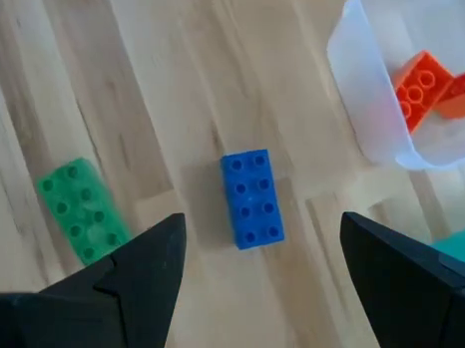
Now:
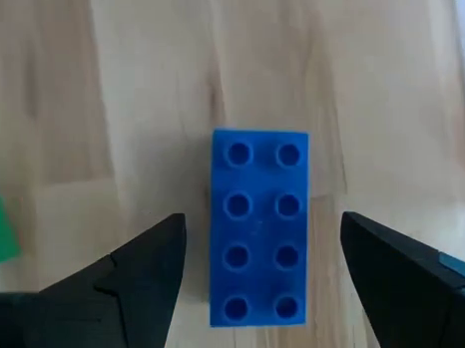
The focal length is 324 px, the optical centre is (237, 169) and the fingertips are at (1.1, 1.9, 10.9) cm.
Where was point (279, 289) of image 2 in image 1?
[268, 223]
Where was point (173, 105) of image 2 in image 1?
[196, 147]
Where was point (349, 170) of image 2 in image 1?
[294, 162]
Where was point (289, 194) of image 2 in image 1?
[263, 179]
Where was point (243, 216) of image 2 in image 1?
[244, 193]
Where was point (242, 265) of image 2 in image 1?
[248, 216]
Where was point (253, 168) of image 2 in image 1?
[244, 170]
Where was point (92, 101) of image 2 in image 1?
[155, 153]
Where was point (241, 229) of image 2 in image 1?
[244, 199]
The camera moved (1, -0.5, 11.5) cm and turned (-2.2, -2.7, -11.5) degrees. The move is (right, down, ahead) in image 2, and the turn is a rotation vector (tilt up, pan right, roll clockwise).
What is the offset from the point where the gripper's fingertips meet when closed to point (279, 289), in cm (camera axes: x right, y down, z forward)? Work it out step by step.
In image 1: (268, 223)
Lens distortion: small
With the camera's turn undone = (268, 223) rotated by (2.2, 2.7, 11.5) degrees = (273, 217)
Shift in y = 217 - 289 = -72 px
Pixels from centre = 217 - 169 = 48 px
Depth = (focal length × move down - pixels from centre × move ahead) / shift = (324 × (-0.5) - 48 × 11.5) / (-72) = (-162 - 552) / (-72) = -714 / (-72) = 9.9 cm
Right of the camera = (x - centre x) × depth / focal length = (279 - 237) × 9.9 / 324 = 1.3 cm
Down from the camera = (y - centre y) × depth / focal length = (289 - 169) × 9.9 / 324 = 3.7 cm
From the fingertips = (right, down, depth) - fingertips = (1.3, 3.7, 9.9) - (1.1, 1.9, 10.9) = (0.2, 1.8, -1.0) cm
Would closing now pinch that exact spot? maybe
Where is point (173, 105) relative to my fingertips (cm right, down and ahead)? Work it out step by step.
In image 1: (196, 147)
Lens distortion: small
With the camera's turn undone = (196, 147) rotated by (2.2, 2.7, 11.5) degrees = (218, 128)
Shift in x = 218 - 173 = 45 px
Pixels from centre = 218 - 237 = -19 px
Depth = (focal length × move right - pixels from centre × move ahead) / shift = (324 × 1 - (-19) × 11.5) / 45 = (324 - (-218.5)) / 45 = 542.5 / 45 = 12.1 cm
Right of the camera = (x - centre x) × depth / focal length = (173 - 237) × 12.1 / 324 = -2.4 cm
Down from the camera = (y - centre y) × depth / focal length = (105 - 169) × 12.1 / 324 = -2.4 cm
From the fingertips = (right, down, depth) - fingertips = (-2.4, -2.4, 12.1) - (1.1, 1.9, 10.9) = (-3.5, -4.3, 1.2) cm
Would closing now pinch that exact spot? no
